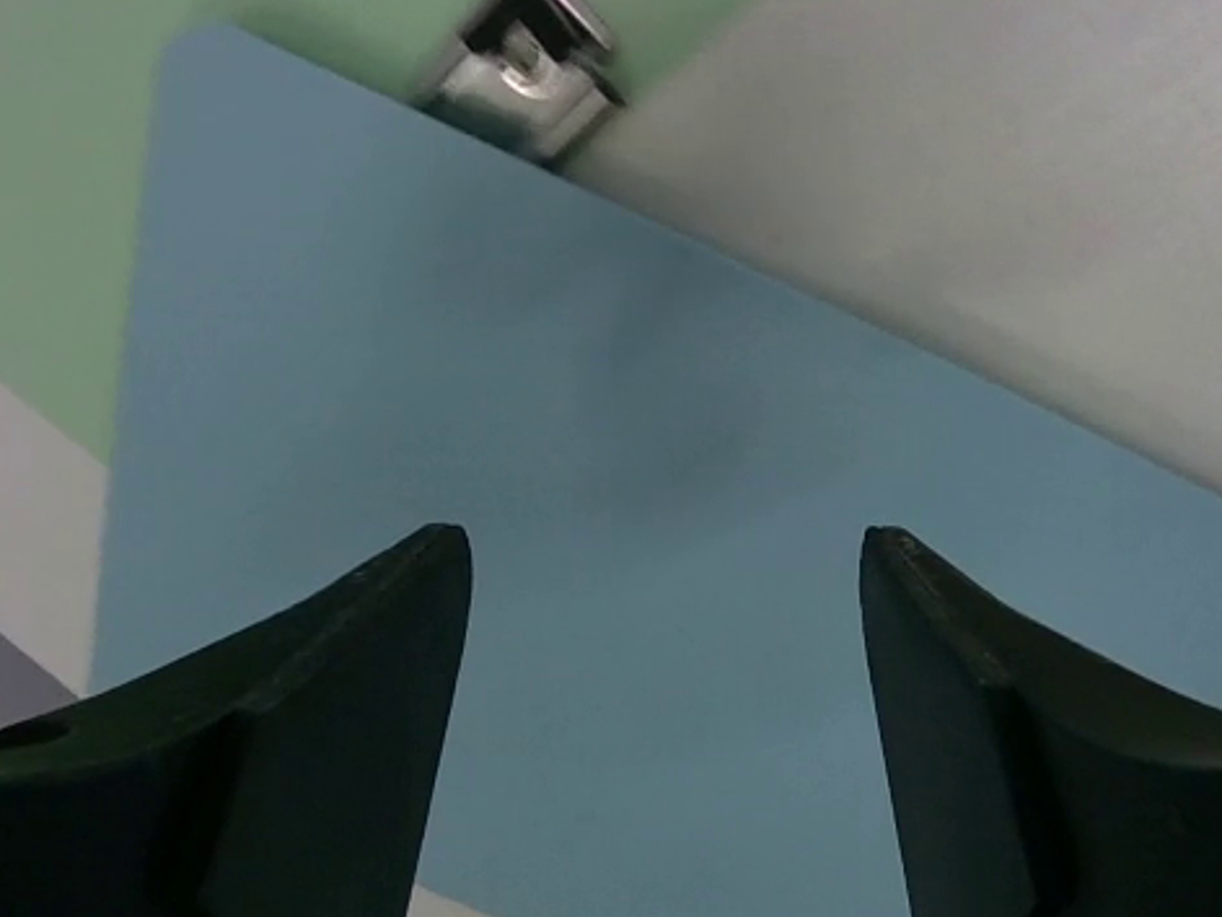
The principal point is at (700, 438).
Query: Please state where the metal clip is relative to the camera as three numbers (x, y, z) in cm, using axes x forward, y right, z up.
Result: (17.5, -3.2, 6.2)
